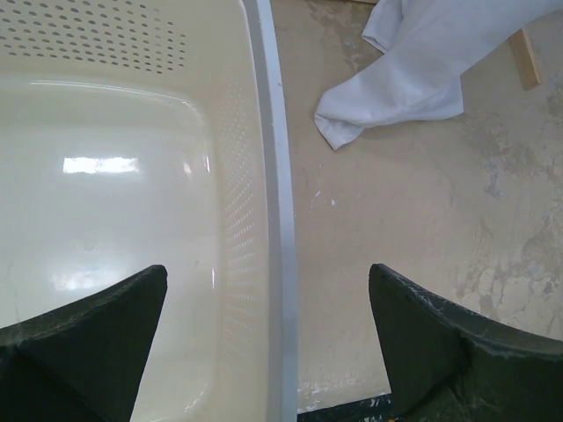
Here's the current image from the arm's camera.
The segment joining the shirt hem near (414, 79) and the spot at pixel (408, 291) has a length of 32.4 centimeters.
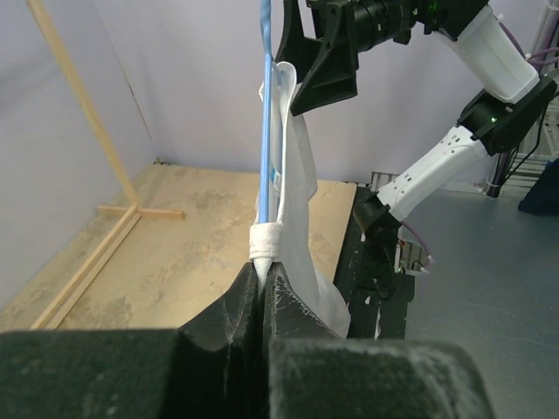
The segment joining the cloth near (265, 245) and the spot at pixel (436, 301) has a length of 61.5 centimeters.
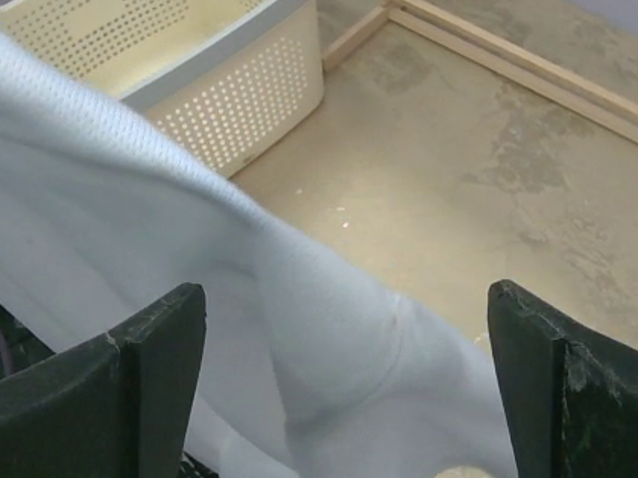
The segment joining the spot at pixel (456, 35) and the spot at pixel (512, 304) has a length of 70.7 centimeters.
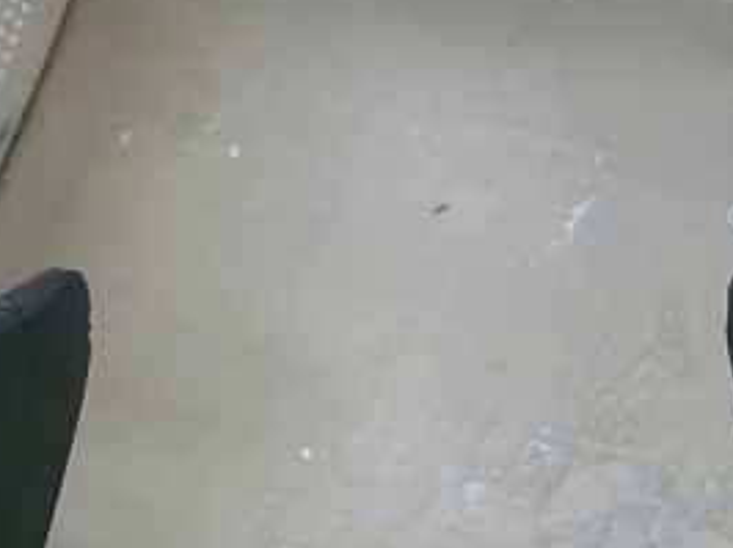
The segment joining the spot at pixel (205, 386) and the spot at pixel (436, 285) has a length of 12.5 centimeters.
